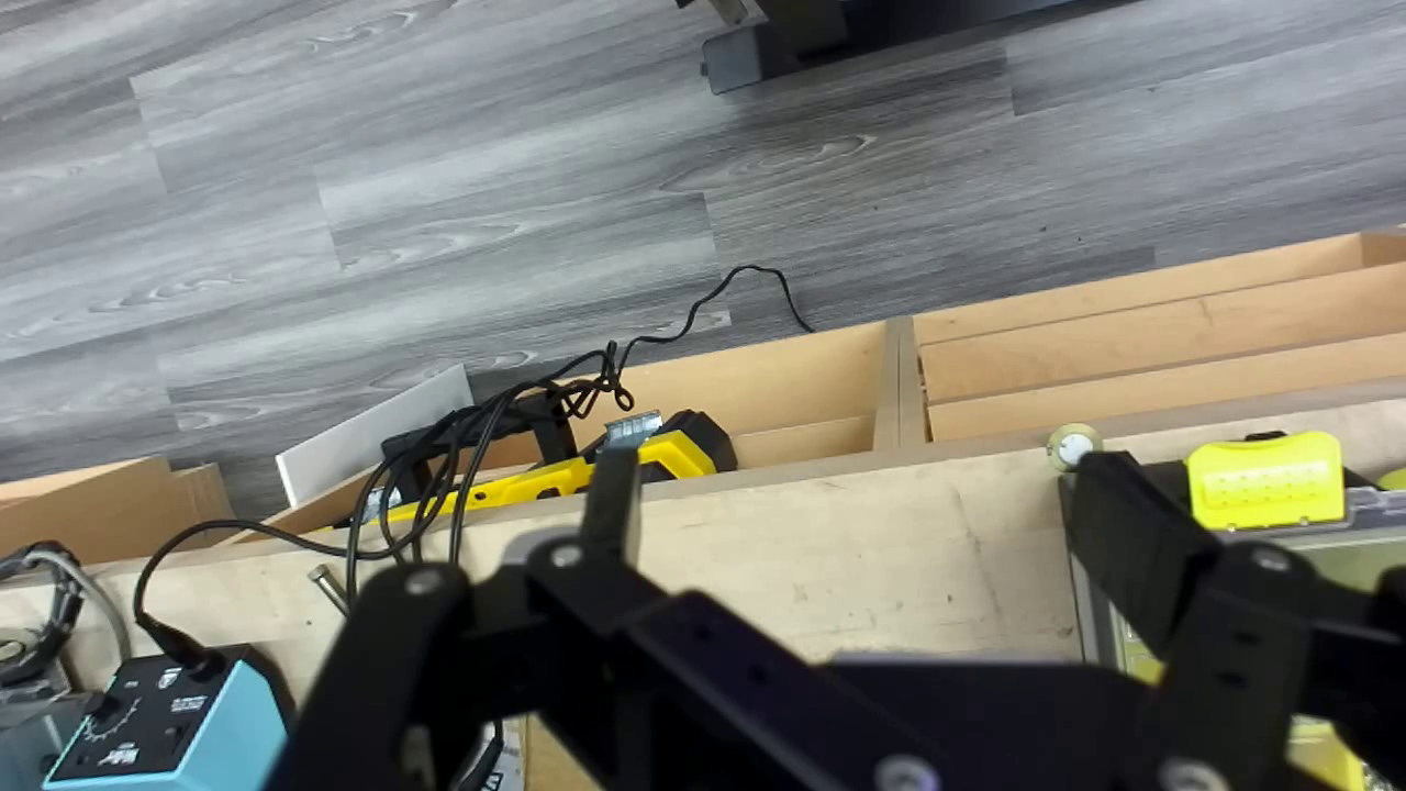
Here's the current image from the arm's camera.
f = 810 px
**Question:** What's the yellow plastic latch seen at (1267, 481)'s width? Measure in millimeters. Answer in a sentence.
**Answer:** A gripper closing on the yellow plastic latch seen at (1267, 481) needs an opening of about 33 millimeters.

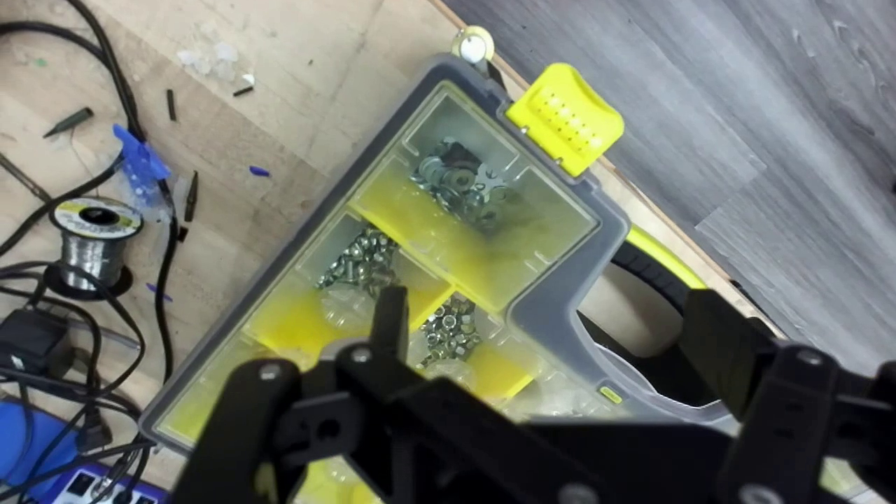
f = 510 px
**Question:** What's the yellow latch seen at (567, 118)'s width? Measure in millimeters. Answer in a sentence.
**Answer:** A gripper closing on the yellow latch seen at (567, 118) needs an opening of about 47 millimeters.

